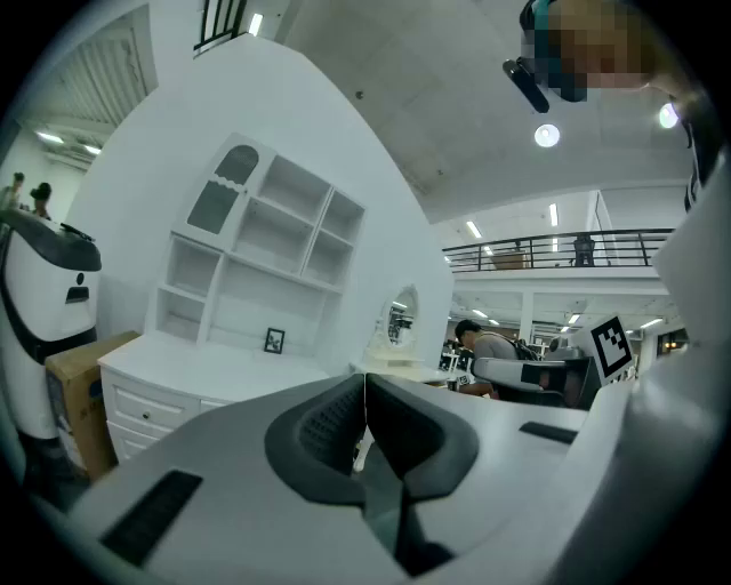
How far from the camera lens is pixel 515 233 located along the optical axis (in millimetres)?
4252

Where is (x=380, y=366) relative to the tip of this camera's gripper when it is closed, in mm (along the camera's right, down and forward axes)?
(138, 632, 1380)

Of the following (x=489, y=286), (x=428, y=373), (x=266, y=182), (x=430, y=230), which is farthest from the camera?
(x=489, y=286)

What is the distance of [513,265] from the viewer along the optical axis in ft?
11.916

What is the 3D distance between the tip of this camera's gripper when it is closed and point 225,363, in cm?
94.0

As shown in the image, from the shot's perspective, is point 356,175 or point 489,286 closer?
point 356,175

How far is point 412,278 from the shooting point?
1954 mm

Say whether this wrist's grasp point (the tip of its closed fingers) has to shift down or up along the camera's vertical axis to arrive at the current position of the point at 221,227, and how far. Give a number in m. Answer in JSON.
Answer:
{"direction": "up", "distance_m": 0.370}

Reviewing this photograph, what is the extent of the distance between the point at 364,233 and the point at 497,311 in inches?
235.84

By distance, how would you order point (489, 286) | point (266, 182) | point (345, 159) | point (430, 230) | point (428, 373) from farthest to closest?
point (489, 286), point (430, 230), point (428, 373), point (345, 159), point (266, 182)

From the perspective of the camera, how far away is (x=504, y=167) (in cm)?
336.3

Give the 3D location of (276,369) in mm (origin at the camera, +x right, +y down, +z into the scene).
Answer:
(-484, 438, 851)

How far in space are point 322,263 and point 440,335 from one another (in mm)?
1973

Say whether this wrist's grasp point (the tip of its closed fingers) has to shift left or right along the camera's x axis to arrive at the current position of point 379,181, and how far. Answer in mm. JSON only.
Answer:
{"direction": "right", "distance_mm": 151}

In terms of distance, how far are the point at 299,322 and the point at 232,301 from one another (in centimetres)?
48.3

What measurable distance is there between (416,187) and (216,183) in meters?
5.468

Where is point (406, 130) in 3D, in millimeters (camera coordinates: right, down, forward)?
(1029, -3984, 3349)

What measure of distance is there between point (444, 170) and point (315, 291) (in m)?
5.387

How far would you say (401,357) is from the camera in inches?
68.09

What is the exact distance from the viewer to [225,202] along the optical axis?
702mm

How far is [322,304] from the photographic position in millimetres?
1321

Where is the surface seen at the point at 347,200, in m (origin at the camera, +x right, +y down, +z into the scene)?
(-0.123, -0.654, 1.172)

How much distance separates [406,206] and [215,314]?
2084mm

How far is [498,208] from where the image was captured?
3.983 meters

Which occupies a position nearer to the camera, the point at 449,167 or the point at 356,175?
the point at 356,175

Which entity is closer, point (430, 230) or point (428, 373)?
point (428, 373)

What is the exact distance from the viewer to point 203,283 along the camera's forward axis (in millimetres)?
819
